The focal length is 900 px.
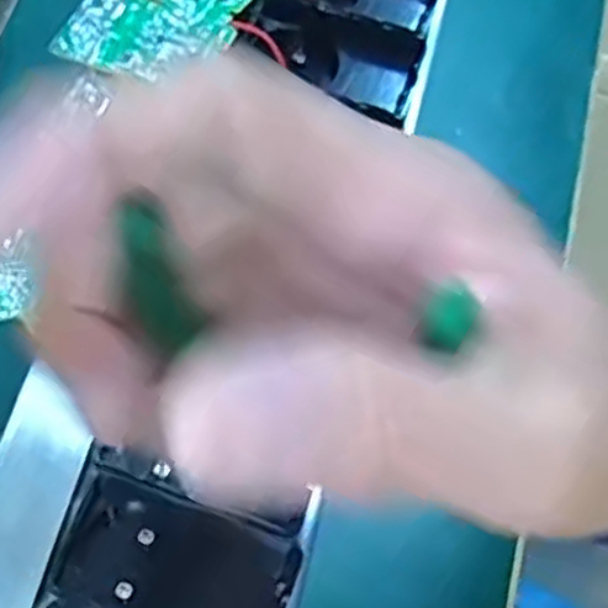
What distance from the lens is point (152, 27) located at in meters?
0.351

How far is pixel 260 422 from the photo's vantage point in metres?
0.127

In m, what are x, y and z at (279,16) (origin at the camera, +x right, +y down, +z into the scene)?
(-0.012, -0.116, 0.390)

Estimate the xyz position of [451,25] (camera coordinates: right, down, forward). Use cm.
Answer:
(7.3, -13.9, 49.0)

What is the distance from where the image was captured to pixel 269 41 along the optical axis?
1.216 feet

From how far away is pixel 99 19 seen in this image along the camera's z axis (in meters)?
0.356

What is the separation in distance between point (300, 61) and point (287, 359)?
0.286 metres

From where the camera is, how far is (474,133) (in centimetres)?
47.2

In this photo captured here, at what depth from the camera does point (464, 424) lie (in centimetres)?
14.1

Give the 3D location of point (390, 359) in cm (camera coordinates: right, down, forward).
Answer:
(1.3, 0.9, 14.2)

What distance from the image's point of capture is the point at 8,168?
12.9 cm

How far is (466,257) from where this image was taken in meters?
0.160

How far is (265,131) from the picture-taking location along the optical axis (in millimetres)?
146
